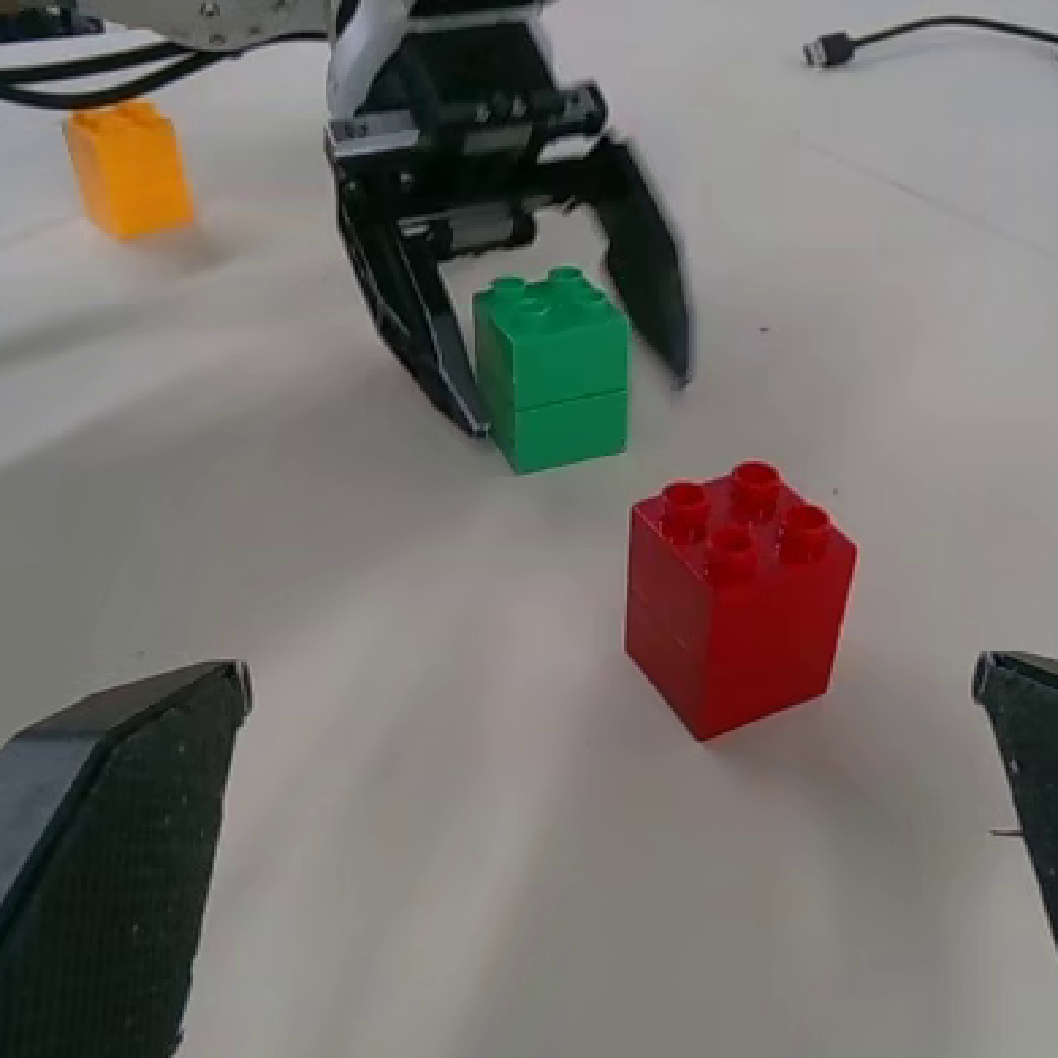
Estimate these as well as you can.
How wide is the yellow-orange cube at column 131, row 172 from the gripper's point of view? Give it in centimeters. Approx. 3.9 cm.
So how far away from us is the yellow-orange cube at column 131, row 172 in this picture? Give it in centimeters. Approx. 38.4 cm.
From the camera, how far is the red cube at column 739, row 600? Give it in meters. Approx. 0.190 m.
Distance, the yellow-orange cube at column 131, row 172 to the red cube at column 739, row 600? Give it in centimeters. Approx. 31.1 cm.
